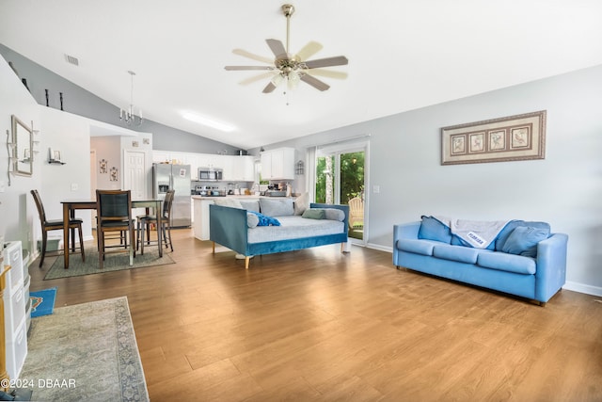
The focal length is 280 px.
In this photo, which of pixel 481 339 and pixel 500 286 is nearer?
pixel 481 339

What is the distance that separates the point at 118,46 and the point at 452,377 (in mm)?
5387

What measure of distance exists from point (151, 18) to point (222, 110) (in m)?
2.94

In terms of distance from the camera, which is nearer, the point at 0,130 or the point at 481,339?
the point at 481,339

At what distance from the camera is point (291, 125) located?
634 centimetres

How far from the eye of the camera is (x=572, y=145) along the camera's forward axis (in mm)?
3070

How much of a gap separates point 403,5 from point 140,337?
3.47 metres

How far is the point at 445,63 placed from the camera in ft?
10.8

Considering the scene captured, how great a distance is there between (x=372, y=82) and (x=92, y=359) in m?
4.18

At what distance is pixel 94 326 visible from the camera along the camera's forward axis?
2176 millimetres

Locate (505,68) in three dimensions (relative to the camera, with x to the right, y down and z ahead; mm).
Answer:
(2325, -1508, 3193)

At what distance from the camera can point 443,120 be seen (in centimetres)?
417

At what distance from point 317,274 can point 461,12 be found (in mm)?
3090

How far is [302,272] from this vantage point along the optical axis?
369 cm

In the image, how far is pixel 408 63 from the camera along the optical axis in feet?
11.1

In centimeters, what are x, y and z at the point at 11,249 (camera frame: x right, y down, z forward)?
(-170, 28, 166)

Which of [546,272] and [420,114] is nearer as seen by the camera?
[546,272]

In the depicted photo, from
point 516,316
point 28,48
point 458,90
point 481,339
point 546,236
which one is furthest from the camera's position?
point 28,48

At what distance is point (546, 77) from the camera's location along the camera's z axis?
10.5 ft

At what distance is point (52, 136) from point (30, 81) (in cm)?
113

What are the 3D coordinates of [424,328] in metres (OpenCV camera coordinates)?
(0.98, 1.00, 2.22)

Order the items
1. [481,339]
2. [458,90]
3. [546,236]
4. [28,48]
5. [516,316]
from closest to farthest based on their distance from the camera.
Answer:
[481,339], [516,316], [546,236], [458,90], [28,48]

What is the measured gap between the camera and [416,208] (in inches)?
178
